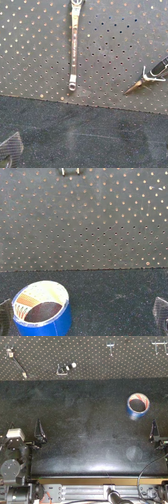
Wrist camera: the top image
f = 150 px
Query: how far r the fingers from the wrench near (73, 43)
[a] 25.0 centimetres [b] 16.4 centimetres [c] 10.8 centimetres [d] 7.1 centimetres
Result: [a]
